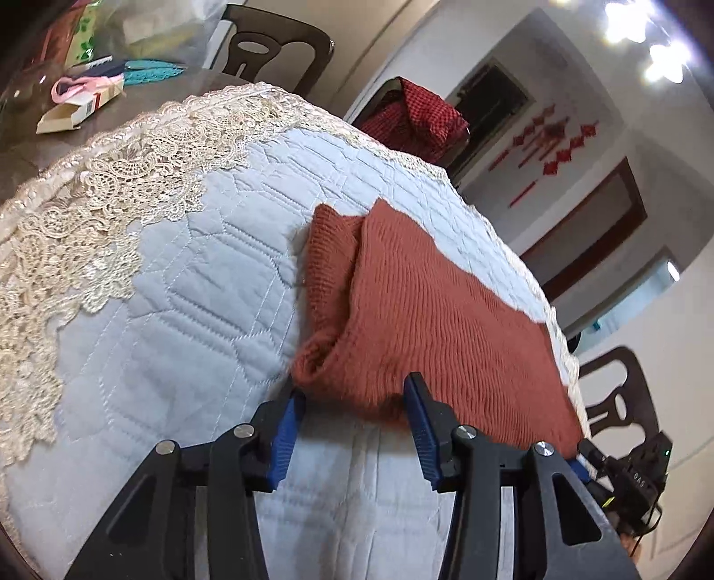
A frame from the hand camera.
distance from camera to the spot at pixel (272,532) (mm): 76
greater camera distance (the blue quilt seen at (187,290), the spot at pixel (570,335)): spot at pixel (570,335)
distance camera to the spot at pixel (236,198) (mm): 167
nearer to lens (the spot at pixel (133,200) / the spot at pixel (532,305)): spot at pixel (133,200)
estimated 3D distance, the blue quilt seen at (187,290) to the knit seen at (424,304) (mm): 145
camera-to-knit seen at (424,304) distance (mm): 182
the spot at pixel (498,196) depth estimate (mm): 2491
